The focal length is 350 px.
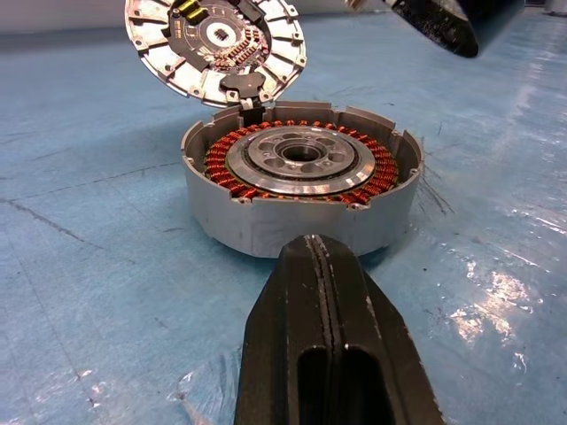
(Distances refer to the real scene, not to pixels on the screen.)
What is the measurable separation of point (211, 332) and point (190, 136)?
8.1 centimetres

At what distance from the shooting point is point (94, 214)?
152 mm

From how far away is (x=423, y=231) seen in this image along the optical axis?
15.1 cm

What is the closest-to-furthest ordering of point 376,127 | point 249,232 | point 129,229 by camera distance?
point 249,232 < point 129,229 < point 376,127

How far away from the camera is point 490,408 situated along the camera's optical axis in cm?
9.0

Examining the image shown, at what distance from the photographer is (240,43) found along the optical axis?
19.1 centimetres

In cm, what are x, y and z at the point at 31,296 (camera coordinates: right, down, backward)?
(-8.4, 2.7, -11.6)

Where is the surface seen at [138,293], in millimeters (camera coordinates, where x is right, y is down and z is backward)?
(-49, 27, -118)

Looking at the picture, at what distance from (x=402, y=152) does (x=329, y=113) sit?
0.047 metres

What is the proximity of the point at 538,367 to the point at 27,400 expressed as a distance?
140 mm

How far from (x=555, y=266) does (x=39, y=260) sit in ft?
0.650

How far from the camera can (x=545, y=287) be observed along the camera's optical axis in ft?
0.414

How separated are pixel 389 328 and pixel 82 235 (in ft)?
0.416

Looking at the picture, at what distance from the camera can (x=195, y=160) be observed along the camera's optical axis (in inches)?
5.78

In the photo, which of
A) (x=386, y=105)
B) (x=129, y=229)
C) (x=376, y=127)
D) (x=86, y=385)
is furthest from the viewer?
(x=386, y=105)

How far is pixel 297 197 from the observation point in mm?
123

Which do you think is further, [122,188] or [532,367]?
[122,188]

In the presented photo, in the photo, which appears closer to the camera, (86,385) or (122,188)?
(86,385)

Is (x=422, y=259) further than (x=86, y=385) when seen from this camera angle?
Yes

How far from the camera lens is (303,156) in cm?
15.5

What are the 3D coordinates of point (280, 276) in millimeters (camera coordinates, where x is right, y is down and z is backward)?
(0, 14, -79)

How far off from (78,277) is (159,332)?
0.041 metres

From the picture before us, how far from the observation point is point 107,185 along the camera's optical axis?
0.172m
